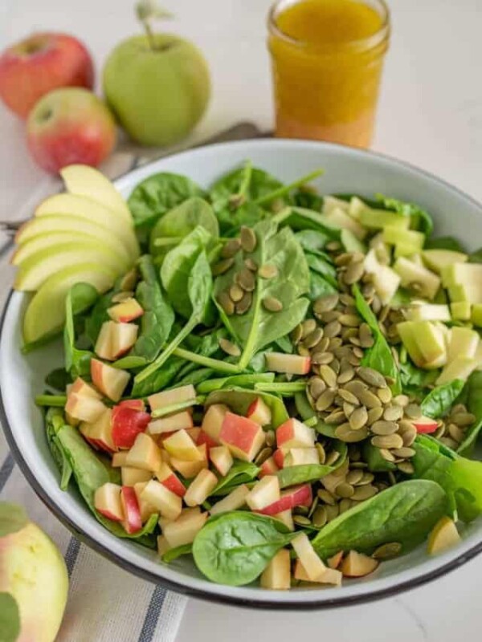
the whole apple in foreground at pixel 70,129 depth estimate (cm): 76.2
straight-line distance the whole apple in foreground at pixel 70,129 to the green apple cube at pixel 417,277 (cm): 24.5
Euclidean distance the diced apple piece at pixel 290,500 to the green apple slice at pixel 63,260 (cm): 18.4
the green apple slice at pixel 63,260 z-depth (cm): 65.1
